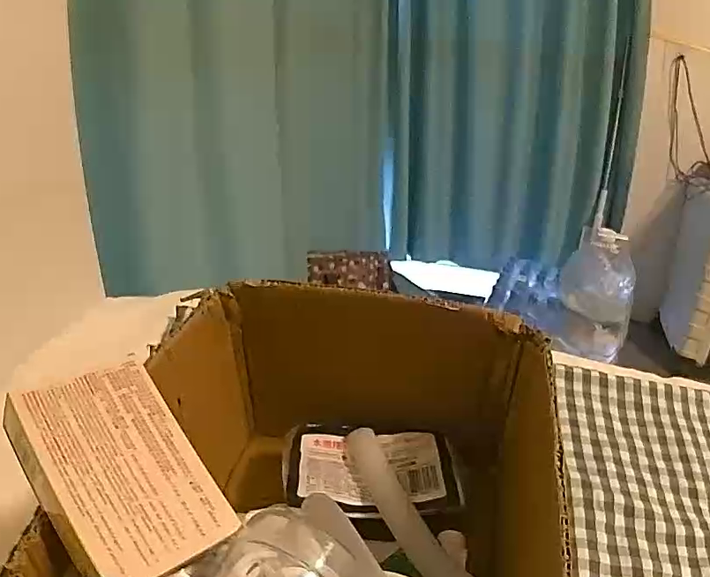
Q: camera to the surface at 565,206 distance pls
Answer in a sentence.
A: The depth is 188 centimeters.
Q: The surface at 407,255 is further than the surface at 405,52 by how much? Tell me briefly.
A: Around 33 centimeters, I think.
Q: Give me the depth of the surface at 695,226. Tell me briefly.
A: About 150 centimeters.
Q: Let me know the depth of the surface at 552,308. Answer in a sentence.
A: The camera is 153 centimeters from the surface at 552,308.
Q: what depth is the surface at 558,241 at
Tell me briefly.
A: Somewhere near 193 centimeters.
